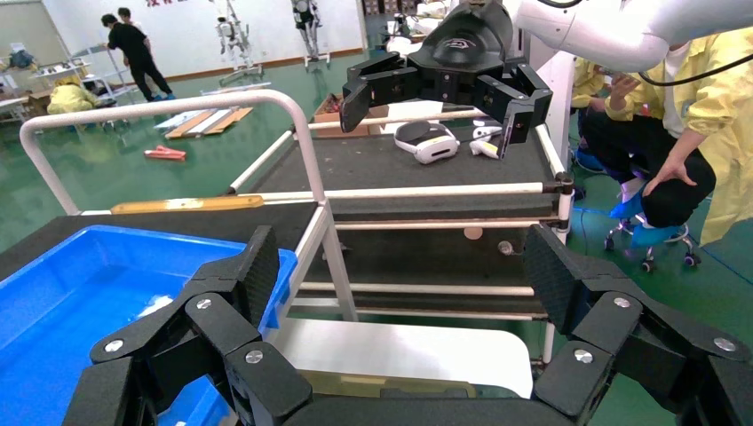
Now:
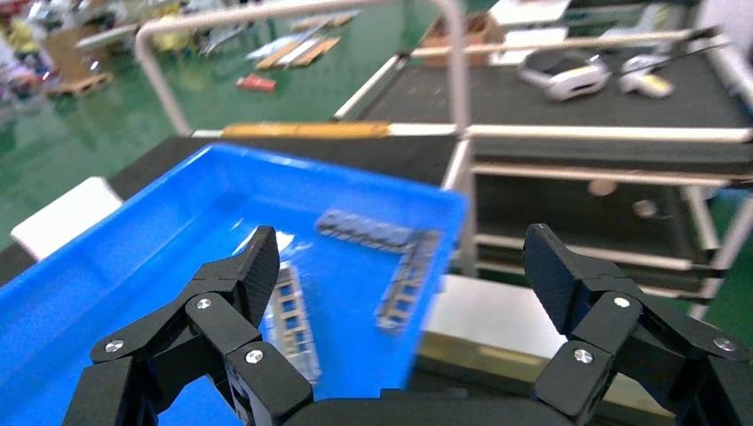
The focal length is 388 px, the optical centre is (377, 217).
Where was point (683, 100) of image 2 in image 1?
[512, 160]
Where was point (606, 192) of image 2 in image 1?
[477, 236]
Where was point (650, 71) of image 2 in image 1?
[490, 138]
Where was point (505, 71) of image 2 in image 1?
[385, 140]
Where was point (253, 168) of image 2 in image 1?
[130, 243]
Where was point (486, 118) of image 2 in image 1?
[365, 182]
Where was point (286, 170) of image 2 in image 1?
[163, 243]
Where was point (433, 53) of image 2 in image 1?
[323, 126]
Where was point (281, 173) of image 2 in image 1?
[159, 246]
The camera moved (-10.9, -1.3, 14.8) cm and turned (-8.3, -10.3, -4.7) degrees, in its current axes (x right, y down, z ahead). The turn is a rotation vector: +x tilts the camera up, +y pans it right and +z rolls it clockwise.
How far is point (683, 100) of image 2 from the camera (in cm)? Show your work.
In image 1: (512, 160)
Lens distortion: small
Corrected for the turn = (512, 160) rotated by (8.3, 10.3, 4.7) degrees = (610, 109)
Shift in x = 610 - 683 = -73 px
Pixels from centre = 610 - 377 = 233 px
Depth = (focal length * move right - pixels from centre * move ahead) / shift = (388 * (-10.9) - 233 * 14.8) / (-73) = (-4229.2 - 3448.4) / (-73) = -7677.6 / (-73) = 105.2 cm
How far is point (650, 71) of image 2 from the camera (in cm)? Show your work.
In image 1: (490, 138)
Lens distortion: small
Corrected for the turn = (490, 138) rotated by (8.3, 10.3, 4.7) degrees = (587, 82)
Shift in x = 587 - 650 = -63 px
Pixels from centre = 587 - 377 = 210 px
Depth = (focal length * move right - pixels from centre * move ahead) / shift = (388 * (-10.9) - 210 * 14.8) / (-63) = (-4229.2 - 3108) / (-63) = -7337.2 / (-63) = 116.5 cm
